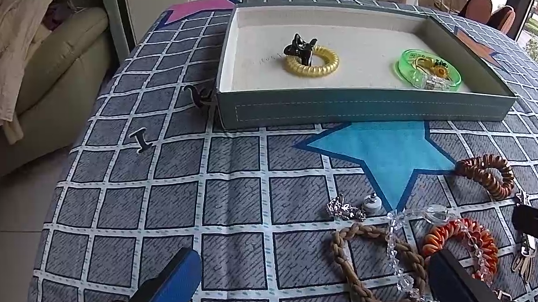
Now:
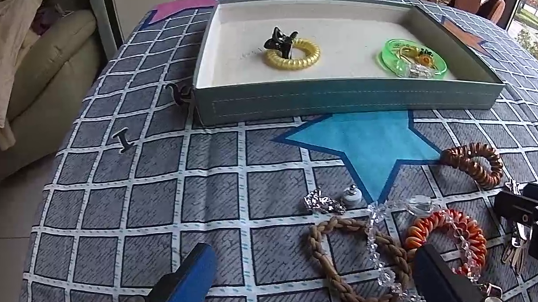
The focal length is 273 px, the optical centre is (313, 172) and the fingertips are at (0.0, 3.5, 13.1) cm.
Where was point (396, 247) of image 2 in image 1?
[414, 254]
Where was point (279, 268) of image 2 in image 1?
[301, 272]
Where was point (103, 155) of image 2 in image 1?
[120, 154]
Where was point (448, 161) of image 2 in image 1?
[463, 172]
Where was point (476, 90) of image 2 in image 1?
[489, 102]
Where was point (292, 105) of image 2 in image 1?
[313, 112]
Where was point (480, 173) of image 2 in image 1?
[493, 184]
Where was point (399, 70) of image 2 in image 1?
[415, 81]
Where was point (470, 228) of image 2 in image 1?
[483, 237]
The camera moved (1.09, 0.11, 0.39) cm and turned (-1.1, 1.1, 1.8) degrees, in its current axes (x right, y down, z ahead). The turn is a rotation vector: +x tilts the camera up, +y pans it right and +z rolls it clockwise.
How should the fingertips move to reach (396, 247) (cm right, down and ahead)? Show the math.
Match in image 1: (414, 254)
Lens distortion: too large to triangulate
Depth by eye ≈ 14.6 cm
Right of the camera ≈ 4.7 cm
Down from the camera ≈ 4.3 cm
From the fingertips = (right, down, depth) − fingertips = (4.7, 4.3, 14.6) − (0.0, 3.5, 13.1) = (4.7, 0.8, 1.5) cm
Between the fingers? maybe
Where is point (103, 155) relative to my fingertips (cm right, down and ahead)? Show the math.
Match in image 1: (120, 154)
Lens distortion: too large to triangulate
Depth by eye ≈ 17.6 cm
Right of the camera ≈ -17.4 cm
Down from the camera ≈ -1.4 cm
From the fingertips = (right, down, depth) − fingertips = (-17.4, -1.4, 17.6) − (0.0, 3.5, 13.1) = (-17.4, -4.9, 4.5) cm
Between the fingers? no
